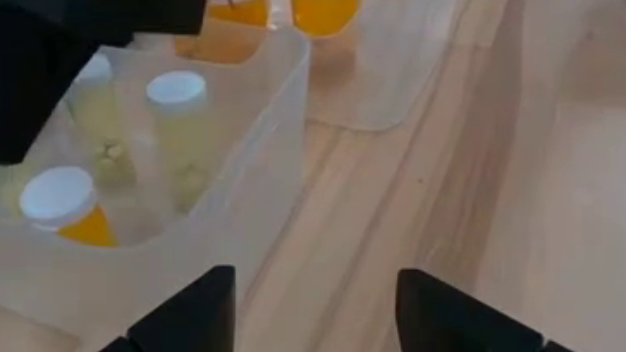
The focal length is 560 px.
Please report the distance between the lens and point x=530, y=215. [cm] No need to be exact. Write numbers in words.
twenty-seven centimetres
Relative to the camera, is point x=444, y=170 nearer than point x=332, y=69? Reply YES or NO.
YES
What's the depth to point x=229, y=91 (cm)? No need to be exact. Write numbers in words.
twenty-seven centimetres
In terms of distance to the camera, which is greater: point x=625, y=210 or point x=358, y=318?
point x=625, y=210
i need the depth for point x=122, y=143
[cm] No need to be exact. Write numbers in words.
twenty-eight centimetres
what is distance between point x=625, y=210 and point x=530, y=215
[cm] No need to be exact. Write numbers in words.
four centimetres
